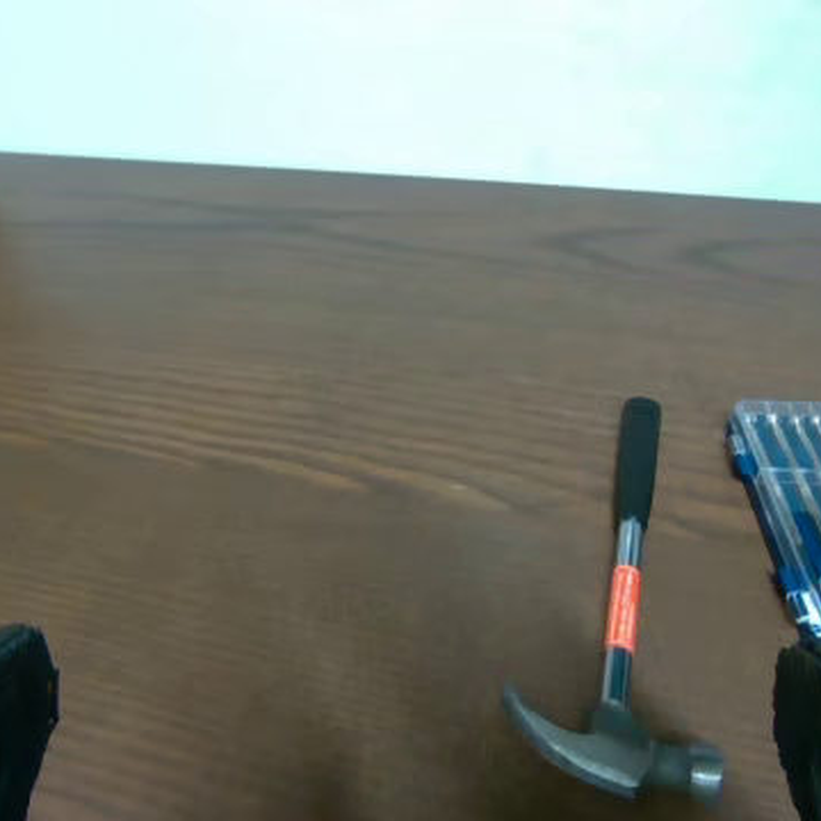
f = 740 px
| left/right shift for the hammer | 56 mm right |
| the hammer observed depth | 211 mm |
